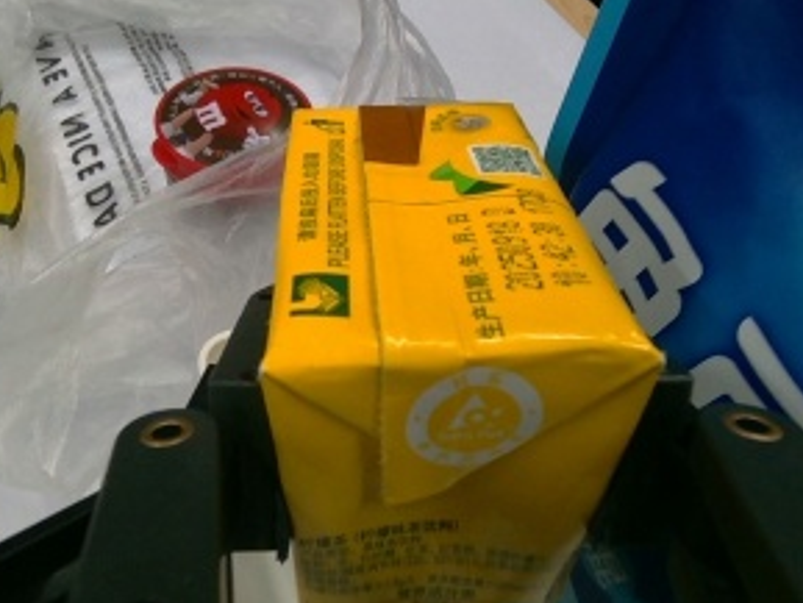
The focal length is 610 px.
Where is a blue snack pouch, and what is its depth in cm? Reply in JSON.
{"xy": [751, 154], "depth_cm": 10.4}
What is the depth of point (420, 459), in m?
0.072
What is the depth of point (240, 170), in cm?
19.6
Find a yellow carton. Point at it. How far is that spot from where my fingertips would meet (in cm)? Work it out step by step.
Where the fingertips would meet: pixel (416, 319), depth ≈ 11.2 cm
Yellow carton: pixel (462, 362), depth ≈ 6.4 cm
Ahead = object depth − fingertip depth = 6.4 − 11.2 = -4.8 cm
Right of the fingertips ≈ 0.1 cm
Down from the fingertips ≈ 0.2 cm
Total distance = √(ahead² + right² + down²) = √((-4.8)² + 0.1² + 0.2²) = 4.8 cm
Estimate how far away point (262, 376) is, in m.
0.064
